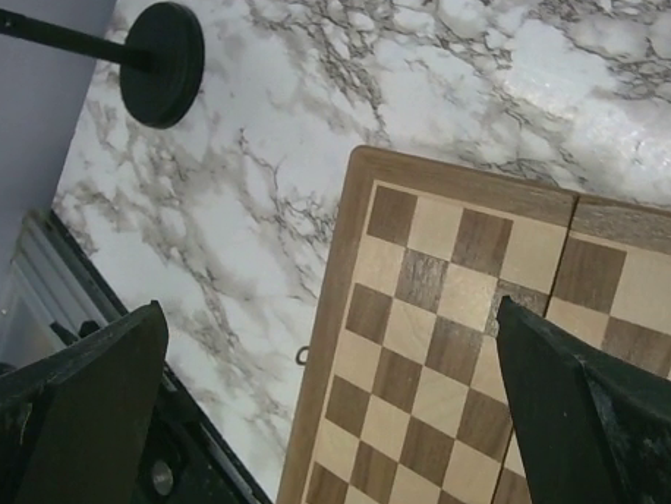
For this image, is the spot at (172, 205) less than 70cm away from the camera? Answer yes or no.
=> Yes
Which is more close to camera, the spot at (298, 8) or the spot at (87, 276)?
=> The spot at (298, 8)
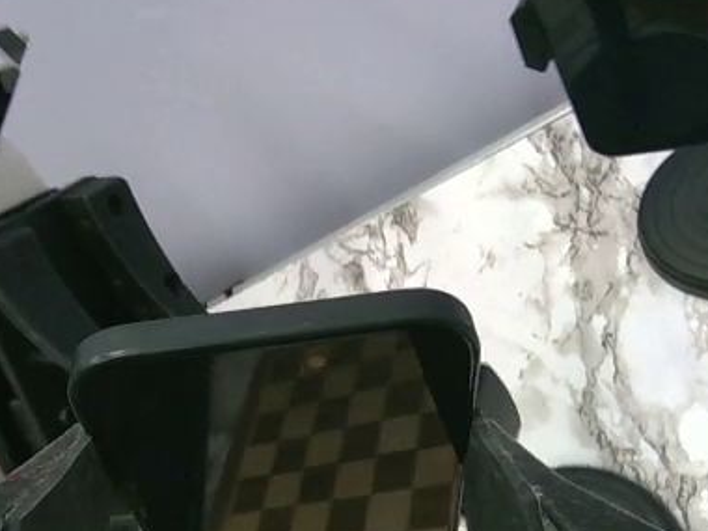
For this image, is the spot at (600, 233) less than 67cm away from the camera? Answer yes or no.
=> Yes
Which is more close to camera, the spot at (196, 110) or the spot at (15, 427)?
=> The spot at (15, 427)
